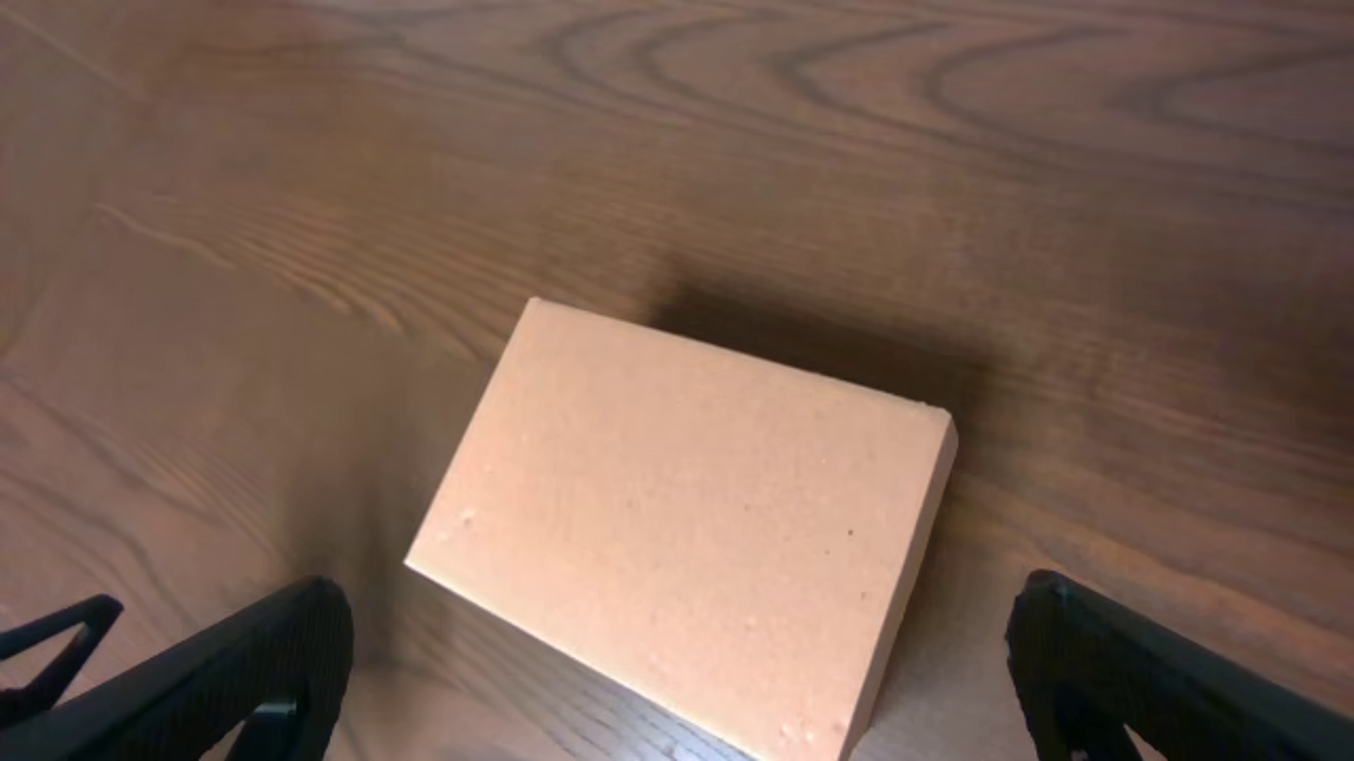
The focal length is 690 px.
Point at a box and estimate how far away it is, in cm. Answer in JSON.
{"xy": [684, 510], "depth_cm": 26.4}
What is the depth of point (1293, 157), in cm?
31.4
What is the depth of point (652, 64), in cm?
48.2
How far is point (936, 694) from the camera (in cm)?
30.3
